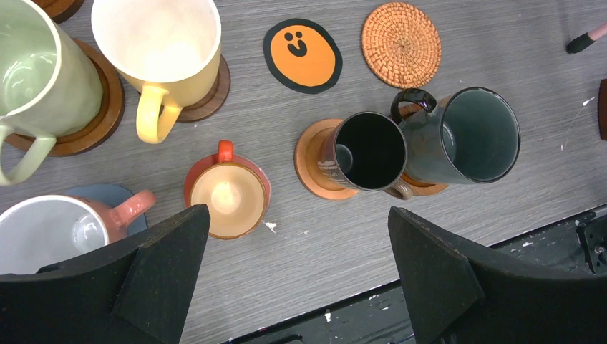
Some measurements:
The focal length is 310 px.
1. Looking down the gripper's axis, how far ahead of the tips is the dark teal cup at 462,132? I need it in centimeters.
17.8cm.
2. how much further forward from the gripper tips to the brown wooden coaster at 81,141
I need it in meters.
0.117m.
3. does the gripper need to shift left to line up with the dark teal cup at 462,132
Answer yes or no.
No.
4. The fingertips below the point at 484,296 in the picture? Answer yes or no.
No.
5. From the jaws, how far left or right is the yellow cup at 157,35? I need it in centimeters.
11.8cm left.
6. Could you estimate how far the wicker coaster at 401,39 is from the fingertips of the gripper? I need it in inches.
12.2in.
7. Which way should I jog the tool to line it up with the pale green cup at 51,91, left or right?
Left.
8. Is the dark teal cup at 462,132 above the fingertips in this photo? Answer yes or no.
Yes.
